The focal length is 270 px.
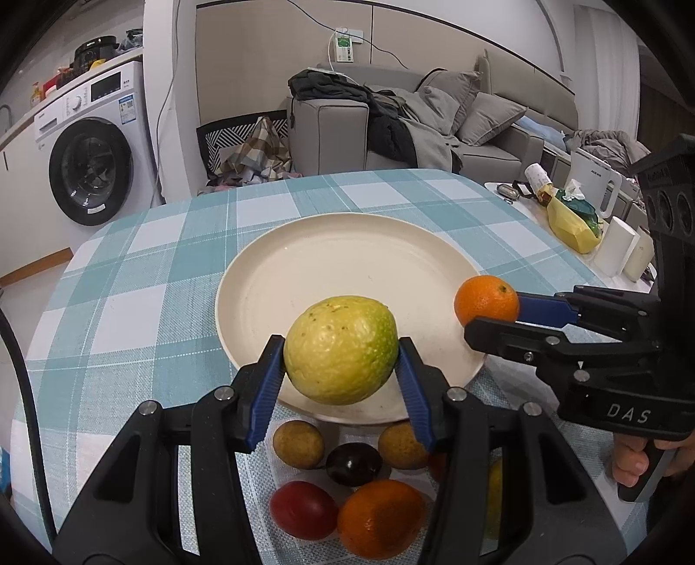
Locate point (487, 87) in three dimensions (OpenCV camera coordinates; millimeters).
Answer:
(1324, -1689, 1686)

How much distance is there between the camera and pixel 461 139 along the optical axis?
4.123ft

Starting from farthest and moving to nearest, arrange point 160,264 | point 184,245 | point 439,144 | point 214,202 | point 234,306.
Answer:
point 439,144 > point 214,202 > point 184,245 > point 160,264 > point 234,306

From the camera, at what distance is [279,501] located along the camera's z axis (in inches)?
3.19

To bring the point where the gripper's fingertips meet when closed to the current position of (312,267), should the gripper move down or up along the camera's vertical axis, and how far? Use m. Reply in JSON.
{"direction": "up", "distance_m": 0.041}

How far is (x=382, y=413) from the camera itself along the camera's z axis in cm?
12.6

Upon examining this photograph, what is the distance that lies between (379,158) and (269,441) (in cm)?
101.9

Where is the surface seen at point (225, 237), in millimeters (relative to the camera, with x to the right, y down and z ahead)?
(-119, -39, 259)

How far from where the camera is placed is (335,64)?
126.5 centimetres

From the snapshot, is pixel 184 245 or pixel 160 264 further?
pixel 184 245

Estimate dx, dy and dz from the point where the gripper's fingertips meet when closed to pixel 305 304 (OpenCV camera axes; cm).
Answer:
(-2.4, -1.4, 5.5)

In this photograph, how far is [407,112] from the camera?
1.078m

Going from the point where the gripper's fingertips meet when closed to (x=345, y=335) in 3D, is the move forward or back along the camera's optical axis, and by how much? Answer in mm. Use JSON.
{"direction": "back", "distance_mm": 49}

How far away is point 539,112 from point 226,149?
2.904m

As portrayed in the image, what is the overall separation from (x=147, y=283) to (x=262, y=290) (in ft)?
0.391

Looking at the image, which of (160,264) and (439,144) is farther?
(439,144)

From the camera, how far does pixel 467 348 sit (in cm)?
15.6

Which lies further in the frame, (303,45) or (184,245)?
(303,45)

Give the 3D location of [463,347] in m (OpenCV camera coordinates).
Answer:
(0.082, 0.048, 0.159)

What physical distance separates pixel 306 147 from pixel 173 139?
1.876 feet

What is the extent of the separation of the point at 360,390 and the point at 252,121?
65.70 inches

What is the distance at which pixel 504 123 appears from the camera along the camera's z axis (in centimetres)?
115.1

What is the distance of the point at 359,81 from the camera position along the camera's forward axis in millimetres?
1360

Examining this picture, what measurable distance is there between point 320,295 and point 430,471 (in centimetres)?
13.8

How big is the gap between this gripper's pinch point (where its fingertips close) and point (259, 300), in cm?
8.0

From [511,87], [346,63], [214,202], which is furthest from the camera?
[511,87]

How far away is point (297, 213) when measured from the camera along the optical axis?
0.990 feet
